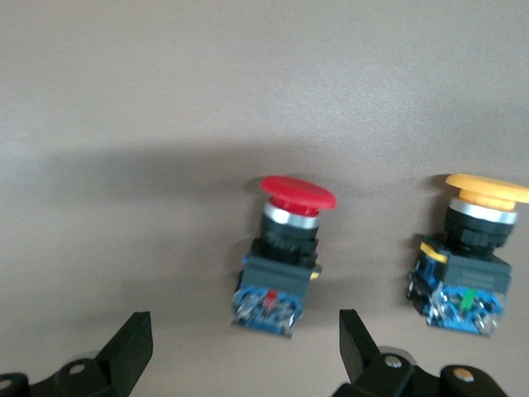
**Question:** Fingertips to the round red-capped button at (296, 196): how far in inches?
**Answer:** 3 in.

